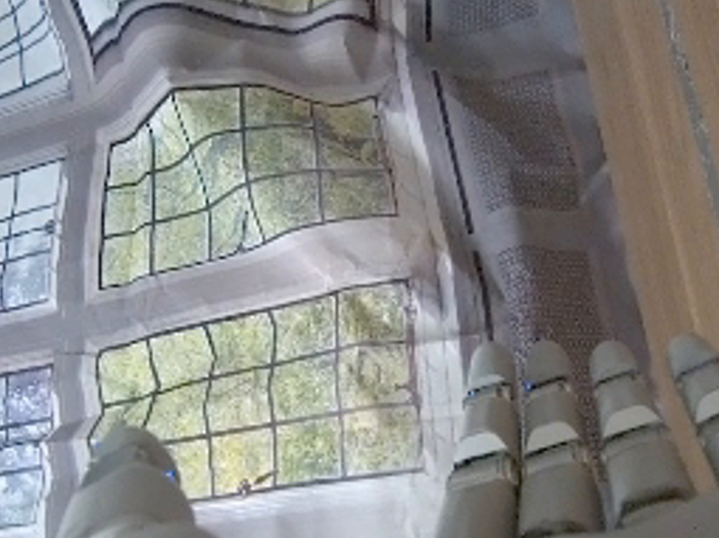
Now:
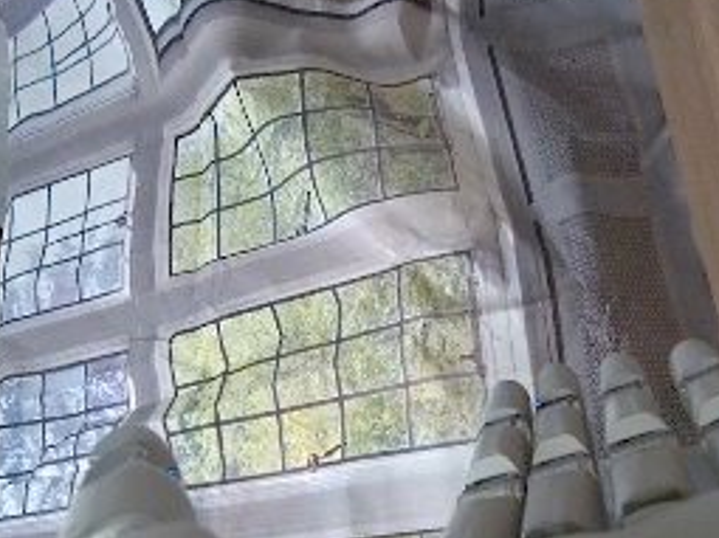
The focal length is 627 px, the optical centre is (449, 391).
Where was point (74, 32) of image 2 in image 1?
[5, 26]
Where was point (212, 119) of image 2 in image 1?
[149, 129]
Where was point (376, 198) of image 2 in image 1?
[315, 221]
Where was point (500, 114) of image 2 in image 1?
[443, 140]
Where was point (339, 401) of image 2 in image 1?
[272, 427]
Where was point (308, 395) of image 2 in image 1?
[240, 420]
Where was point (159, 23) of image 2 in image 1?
[94, 26]
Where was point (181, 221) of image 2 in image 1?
[113, 232]
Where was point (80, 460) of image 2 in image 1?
[0, 477]
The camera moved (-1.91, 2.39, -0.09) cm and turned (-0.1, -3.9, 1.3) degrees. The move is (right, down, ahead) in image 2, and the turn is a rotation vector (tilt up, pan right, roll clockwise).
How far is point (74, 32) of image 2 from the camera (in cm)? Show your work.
In image 1: (5, 26)
Lens distortion: small, but non-square pixels can throw off triangulation
Depth ≈ 84.2 cm
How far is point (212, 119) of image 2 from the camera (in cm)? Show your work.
In image 1: (149, 129)
Lens distortion: small, but non-square pixels can throw off triangulation
Depth ≈ 69.5 cm
